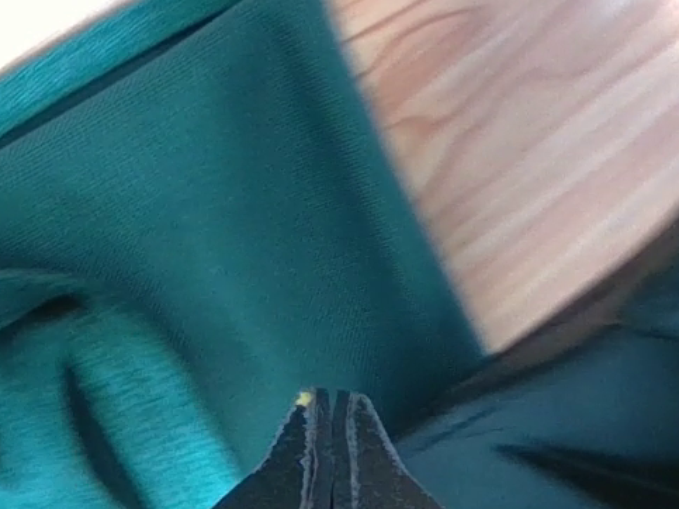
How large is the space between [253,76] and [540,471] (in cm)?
8.4

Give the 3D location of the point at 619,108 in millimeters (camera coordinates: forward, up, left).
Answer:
(202, 32, -61)

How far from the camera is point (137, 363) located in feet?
0.526

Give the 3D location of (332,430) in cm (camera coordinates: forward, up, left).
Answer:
(12.3, -2.4, 0.1)

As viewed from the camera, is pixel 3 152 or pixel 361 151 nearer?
pixel 3 152

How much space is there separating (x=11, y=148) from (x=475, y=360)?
102 mm

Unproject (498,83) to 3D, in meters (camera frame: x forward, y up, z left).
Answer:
(0.188, 0.035, -0.032)

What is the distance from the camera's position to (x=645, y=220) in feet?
0.690

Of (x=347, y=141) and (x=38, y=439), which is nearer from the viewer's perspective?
(x=38, y=439)

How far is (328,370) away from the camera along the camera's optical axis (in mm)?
182

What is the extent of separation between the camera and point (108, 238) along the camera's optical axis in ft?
0.519

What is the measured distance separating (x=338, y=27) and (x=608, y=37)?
63 mm

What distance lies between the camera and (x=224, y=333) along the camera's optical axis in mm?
171

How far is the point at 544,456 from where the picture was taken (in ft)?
0.478

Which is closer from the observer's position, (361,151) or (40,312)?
(40,312)

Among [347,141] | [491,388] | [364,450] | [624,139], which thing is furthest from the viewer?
[624,139]

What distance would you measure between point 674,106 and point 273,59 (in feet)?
0.319

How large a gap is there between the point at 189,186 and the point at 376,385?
5.7cm

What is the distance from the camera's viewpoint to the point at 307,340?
0.586 ft

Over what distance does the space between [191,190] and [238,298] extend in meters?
0.022

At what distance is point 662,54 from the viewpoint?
0.670ft

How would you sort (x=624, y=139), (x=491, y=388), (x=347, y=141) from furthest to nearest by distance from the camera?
(x=624, y=139) > (x=347, y=141) > (x=491, y=388)

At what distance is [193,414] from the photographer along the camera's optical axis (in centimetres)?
16.7
